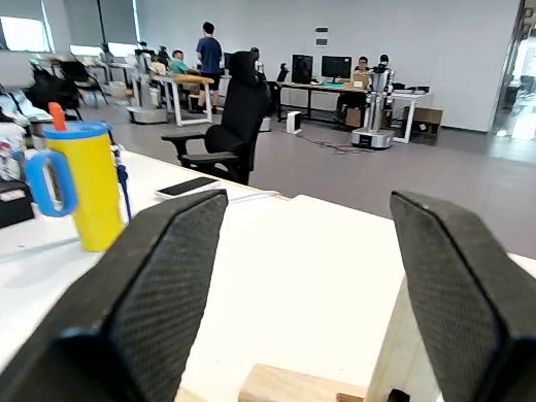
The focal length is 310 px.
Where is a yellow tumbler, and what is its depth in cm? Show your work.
Pixel: (81, 160)
Endpoints: (63, 130), (85, 249)
Size in pixels = sqrt((85 - 63)**2 + (249 - 130)**2) = 121 px
True size ~ 17.9 cm
Depth = focal length * true size / size in pixels = 310 * 17.9 / 121 = 45.9 cm
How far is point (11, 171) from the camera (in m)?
0.584
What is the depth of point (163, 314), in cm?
6.2
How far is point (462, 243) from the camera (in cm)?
6.3
